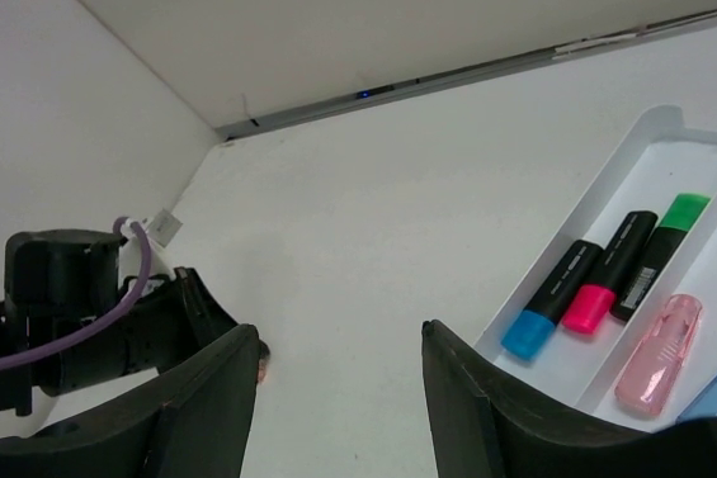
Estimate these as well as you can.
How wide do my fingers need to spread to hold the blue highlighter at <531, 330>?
about 0.026 m
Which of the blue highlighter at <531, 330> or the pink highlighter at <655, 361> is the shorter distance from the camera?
the pink highlighter
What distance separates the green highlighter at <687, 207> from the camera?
about 0.350 m
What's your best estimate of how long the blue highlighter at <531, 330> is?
about 0.105 m
